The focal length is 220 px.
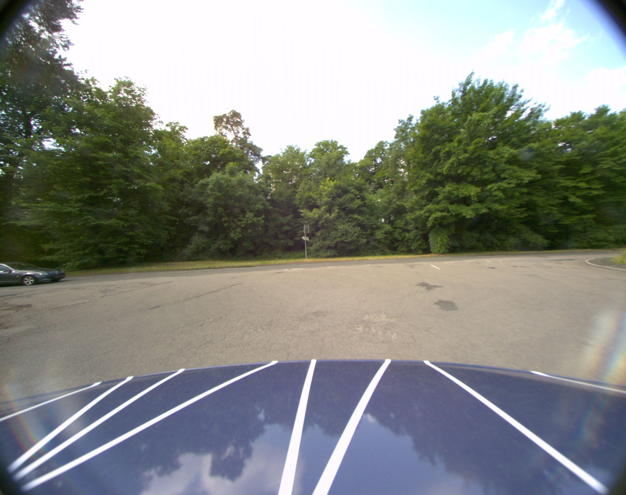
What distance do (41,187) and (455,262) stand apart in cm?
3733

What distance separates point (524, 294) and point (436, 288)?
2274 mm

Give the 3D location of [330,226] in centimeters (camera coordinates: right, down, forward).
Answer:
(220, -316, 2907)

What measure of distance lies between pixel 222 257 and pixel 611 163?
146 ft

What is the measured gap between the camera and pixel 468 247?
27692 millimetres

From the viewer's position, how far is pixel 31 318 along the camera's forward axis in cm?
701

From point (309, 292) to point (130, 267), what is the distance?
72.4ft

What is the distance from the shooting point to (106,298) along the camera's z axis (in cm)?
923

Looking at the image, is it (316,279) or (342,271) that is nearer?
(316,279)

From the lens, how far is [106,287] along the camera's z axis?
11735 mm

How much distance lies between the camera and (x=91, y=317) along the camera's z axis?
6.59 metres

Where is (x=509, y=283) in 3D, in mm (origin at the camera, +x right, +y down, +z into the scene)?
(7306, 1266, 8231)

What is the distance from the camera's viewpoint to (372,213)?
30.5 metres

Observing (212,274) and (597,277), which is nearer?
(597,277)

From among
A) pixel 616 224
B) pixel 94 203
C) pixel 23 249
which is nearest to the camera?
pixel 94 203

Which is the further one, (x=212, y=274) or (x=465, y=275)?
(x=212, y=274)

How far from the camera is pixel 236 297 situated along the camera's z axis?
781 centimetres

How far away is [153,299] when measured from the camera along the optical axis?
27.4 feet

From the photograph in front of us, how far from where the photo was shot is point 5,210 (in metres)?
19.0

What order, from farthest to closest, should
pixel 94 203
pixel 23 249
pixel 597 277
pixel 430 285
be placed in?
pixel 23 249, pixel 94 203, pixel 597 277, pixel 430 285

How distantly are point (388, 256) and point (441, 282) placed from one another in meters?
19.2

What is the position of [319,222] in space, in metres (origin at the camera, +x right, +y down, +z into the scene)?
(0.83, -4.27, 34.07)

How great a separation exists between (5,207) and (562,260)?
4623cm
